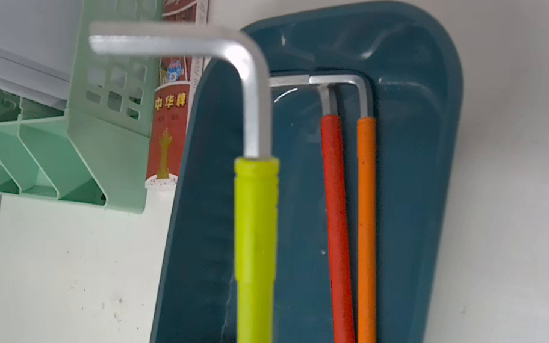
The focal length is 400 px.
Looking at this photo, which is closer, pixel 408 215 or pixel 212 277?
pixel 408 215

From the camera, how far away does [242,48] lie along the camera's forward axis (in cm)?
8.0

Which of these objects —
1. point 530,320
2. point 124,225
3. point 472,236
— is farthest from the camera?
point 124,225

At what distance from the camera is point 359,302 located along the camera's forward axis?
24.4cm

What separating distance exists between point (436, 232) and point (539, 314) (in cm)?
8.0

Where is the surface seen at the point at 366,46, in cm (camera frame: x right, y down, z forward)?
(5.4, -6.9, 25.9)

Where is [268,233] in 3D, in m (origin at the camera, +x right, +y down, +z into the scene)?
(-0.001, 0.012, 0.082)

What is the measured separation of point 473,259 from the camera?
0.23m

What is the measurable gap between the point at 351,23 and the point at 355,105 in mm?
57

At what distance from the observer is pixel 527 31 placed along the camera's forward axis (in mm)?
241

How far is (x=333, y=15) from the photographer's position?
23.1 cm

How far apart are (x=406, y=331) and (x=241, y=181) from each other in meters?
0.19

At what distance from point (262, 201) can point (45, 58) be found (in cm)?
36.4

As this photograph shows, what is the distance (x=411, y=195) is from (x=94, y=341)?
1.069 feet

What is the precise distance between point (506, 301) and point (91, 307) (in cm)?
36.1

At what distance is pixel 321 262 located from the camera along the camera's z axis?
0.884 feet

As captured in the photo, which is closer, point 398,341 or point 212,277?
point 398,341

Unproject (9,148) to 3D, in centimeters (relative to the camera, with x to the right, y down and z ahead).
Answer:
(-29.2, -2.3, 42.6)

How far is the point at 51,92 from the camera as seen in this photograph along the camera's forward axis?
37.9cm

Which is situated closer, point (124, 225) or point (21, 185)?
point (124, 225)

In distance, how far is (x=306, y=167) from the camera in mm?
290

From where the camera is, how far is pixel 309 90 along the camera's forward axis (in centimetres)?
30.0

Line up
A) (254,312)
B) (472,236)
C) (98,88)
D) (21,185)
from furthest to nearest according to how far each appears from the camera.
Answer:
1. (21,185)
2. (98,88)
3. (472,236)
4. (254,312)
